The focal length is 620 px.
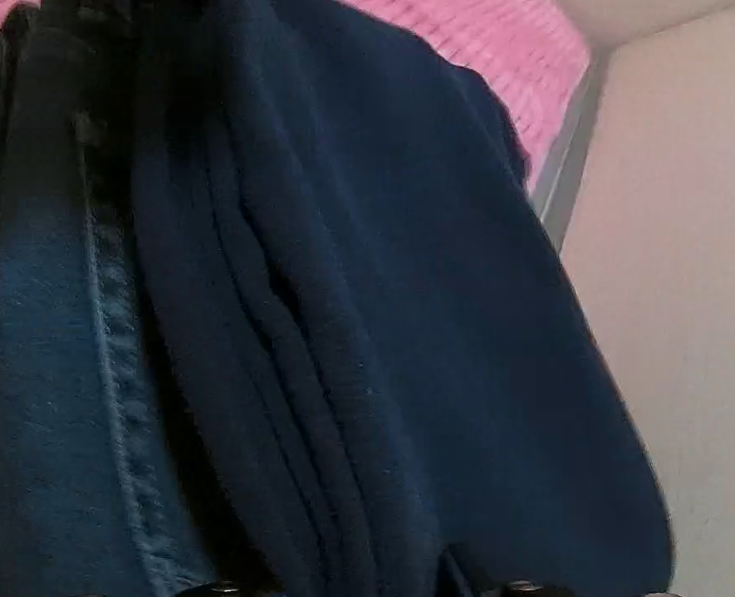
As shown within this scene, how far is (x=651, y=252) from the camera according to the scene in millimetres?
460

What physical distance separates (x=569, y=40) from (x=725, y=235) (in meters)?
0.705

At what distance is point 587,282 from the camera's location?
18.97 inches

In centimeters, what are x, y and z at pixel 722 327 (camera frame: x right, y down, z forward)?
(22.0, 1.0, 34.3)

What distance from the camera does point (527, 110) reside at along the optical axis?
2.242 ft

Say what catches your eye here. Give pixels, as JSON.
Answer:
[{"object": "navy garment", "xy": [360, 334]}]

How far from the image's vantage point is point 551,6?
3.379 feet

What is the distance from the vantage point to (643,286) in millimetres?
430

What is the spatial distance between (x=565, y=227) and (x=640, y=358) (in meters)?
0.236

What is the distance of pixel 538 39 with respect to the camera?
0.850m

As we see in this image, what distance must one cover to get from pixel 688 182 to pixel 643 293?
0.553 ft

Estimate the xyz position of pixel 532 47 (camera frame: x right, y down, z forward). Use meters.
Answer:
(0.226, -0.363, 0.811)

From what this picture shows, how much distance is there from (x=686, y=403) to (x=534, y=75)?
0.560 metres

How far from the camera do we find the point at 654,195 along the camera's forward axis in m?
0.530

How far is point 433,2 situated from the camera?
640 mm
